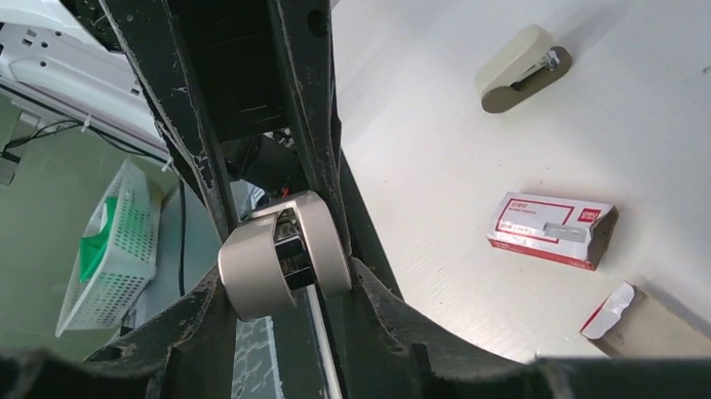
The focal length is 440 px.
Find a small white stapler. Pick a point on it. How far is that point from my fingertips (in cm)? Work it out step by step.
Where the fingertips would meet: at (291, 265), depth ≈ 14.9 cm
Small white stapler: at (530, 63), depth ≈ 31.6 cm
Forward = object depth - fingertip depth = 31.6 - 14.9 = 16.7 cm
Right of the fingertips ≈ 17.0 cm
Down from the fingertips ≈ -12.7 cm
Straight-line distance = sqrt(forward^2 + right^2 + down^2) = sqrt(16.7^2 + 17.0^2 + (-12.7)^2) = 27.0 cm
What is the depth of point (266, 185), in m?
0.55
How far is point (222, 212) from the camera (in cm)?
15.1
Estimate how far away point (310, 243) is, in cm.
11.7
